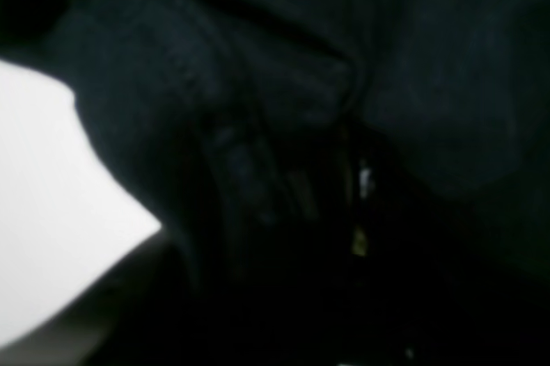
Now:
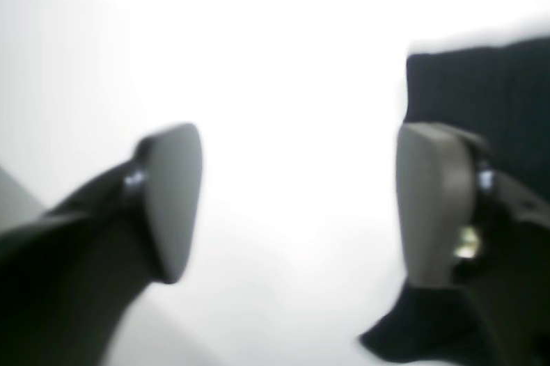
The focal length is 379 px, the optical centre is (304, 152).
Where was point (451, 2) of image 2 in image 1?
out of view
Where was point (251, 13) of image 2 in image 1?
out of view
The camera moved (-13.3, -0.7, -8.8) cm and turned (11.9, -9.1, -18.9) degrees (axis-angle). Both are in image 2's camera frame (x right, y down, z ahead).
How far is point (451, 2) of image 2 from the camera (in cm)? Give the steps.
In image 1: out of view, so can't triangulate
Estimated depth ≈ 21.6 cm
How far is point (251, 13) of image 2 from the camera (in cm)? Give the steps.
In image 1: out of view, so can't triangulate
Estimated depth ≈ 30.8 cm
